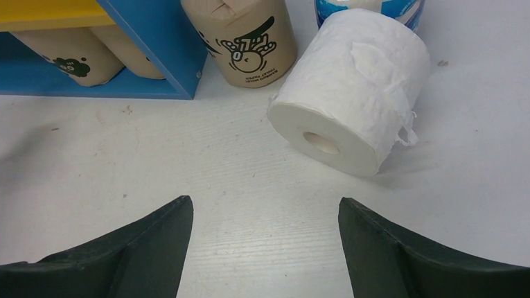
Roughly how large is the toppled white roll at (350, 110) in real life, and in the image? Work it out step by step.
True size ≈ 13.7 cm
Endpoints: (317, 159), (407, 28)
Size in pixels = √((407 − 317)² + (159 − 28)²) = 159 px
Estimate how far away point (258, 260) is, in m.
0.298
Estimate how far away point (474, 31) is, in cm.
32.8
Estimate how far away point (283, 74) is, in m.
0.372
